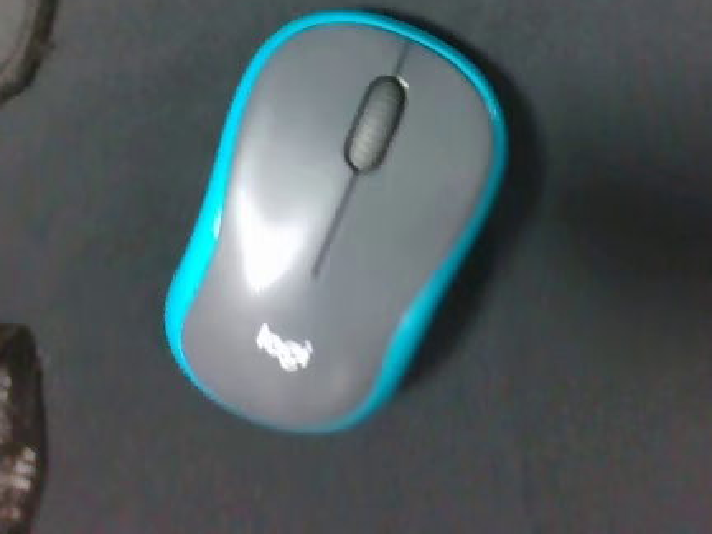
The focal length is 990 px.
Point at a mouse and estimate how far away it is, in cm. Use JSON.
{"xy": [361, 155], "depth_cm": 20.2}
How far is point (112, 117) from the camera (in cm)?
23.7
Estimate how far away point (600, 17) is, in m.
0.22
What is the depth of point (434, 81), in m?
0.21
